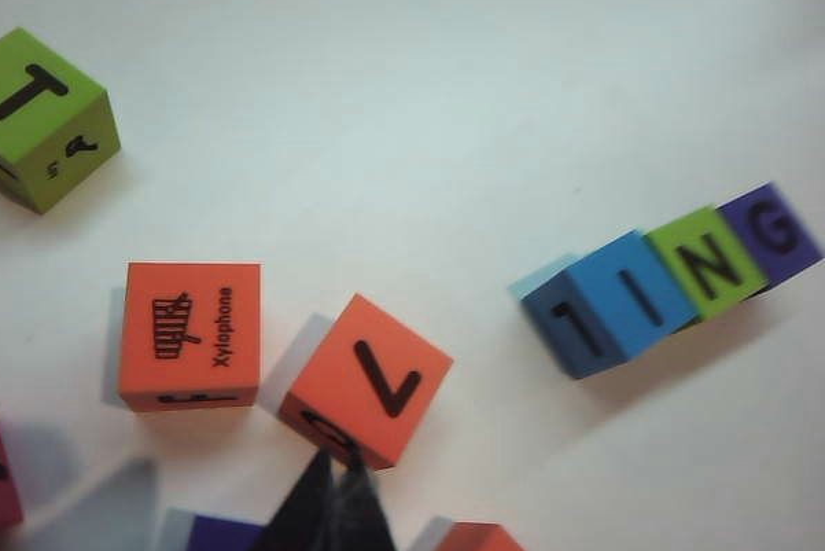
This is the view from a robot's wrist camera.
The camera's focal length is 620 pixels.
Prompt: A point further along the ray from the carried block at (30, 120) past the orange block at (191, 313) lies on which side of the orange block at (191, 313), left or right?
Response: Right

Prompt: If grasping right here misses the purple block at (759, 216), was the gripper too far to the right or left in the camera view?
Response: Left

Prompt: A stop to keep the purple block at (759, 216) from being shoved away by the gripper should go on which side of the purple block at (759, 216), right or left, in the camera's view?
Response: Right

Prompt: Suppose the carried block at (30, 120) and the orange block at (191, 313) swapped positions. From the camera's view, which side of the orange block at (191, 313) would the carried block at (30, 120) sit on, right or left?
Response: Right

